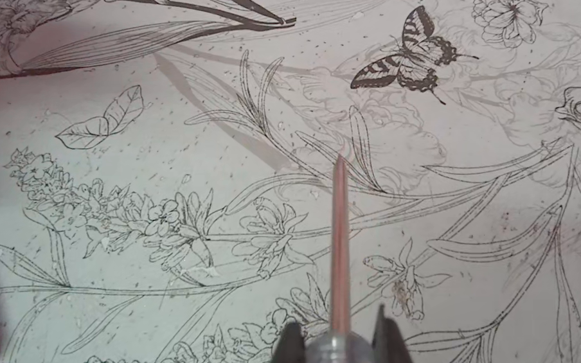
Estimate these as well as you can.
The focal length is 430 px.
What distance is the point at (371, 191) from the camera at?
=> 26.8 cm
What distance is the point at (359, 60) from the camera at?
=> 31.1 cm
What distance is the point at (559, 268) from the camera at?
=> 22.8 cm
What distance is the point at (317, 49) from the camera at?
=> 32.2 cm
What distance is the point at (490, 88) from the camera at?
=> 27.9 cm
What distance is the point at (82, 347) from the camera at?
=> 26.8 cm
